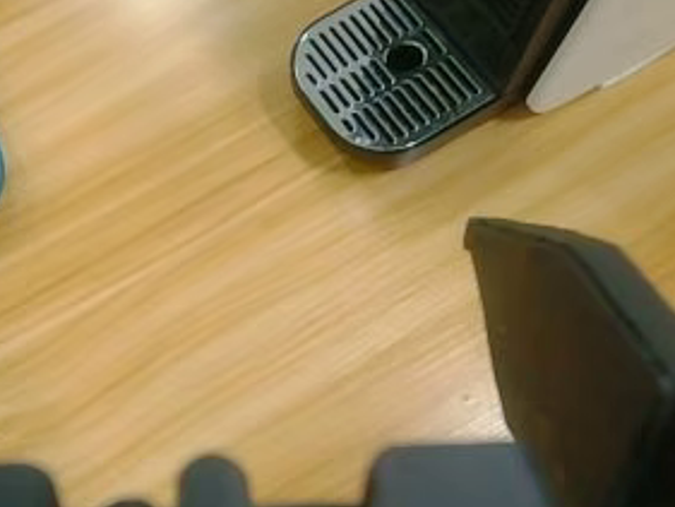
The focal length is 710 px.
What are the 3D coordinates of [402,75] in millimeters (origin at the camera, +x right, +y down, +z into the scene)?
(29, -83, 358)

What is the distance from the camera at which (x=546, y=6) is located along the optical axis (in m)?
0.304

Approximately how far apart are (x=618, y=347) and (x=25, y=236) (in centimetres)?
29.9

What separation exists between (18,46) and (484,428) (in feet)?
0.988

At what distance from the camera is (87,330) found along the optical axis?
1.027 ft

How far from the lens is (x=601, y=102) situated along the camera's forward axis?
0.394m

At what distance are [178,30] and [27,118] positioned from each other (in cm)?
9.4

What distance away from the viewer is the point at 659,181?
0.380m

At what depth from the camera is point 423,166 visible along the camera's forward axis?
0.368m

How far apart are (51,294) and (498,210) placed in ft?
0.708

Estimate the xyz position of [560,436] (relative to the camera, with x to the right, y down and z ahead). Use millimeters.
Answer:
(29, 24, 99)

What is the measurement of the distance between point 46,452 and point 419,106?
233 mm

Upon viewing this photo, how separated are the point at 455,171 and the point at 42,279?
206mm

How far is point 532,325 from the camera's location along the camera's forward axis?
0.355ft

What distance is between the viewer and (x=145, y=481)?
29.1 cm

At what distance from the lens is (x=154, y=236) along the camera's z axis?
0.335 metres

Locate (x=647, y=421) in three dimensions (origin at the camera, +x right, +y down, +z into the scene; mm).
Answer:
(32, 18, 83)

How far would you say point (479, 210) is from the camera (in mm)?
362
